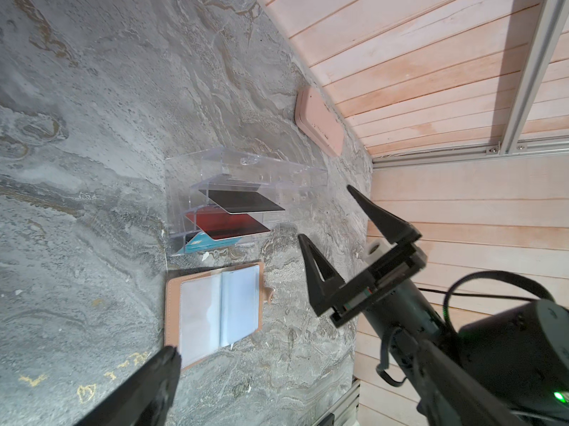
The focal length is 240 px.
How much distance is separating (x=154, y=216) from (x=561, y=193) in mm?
928

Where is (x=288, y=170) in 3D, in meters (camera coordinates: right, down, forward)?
(0.008, -0.072, 0.442)

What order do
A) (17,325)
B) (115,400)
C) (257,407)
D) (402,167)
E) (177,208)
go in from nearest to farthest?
(115,400)
(17,325)
(177,208)
(257,407)
(402,167)

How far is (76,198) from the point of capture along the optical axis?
0.694 ft

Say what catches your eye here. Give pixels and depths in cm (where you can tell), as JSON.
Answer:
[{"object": "small tan-pink leather folder", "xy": [215, 313], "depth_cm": 31.1}, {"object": "black plastic card", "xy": [245, 202]}, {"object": "clear acrylic slotted rack", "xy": [241, 177]}, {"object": "red plastic card", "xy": [234, 225]}, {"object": "teal plastic card", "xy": [197, 245], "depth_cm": 29.1}]

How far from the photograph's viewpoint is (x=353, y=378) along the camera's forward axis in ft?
2.483

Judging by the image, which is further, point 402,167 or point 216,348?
point 402,167

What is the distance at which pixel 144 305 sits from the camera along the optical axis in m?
0.255

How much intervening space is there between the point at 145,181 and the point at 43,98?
0.297 feet

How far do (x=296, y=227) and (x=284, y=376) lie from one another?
0.860 feet

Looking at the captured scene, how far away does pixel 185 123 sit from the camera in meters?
0.287

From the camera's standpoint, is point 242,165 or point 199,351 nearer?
point 199,351

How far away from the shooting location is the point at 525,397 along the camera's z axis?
132mm

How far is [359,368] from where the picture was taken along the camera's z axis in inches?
31.08

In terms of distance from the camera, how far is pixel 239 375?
14.10 inches

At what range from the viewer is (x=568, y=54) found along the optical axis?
40.8 centimetres

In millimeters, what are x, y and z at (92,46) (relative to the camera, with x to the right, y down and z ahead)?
(-167, -137, 220)

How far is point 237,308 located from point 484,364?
274mm
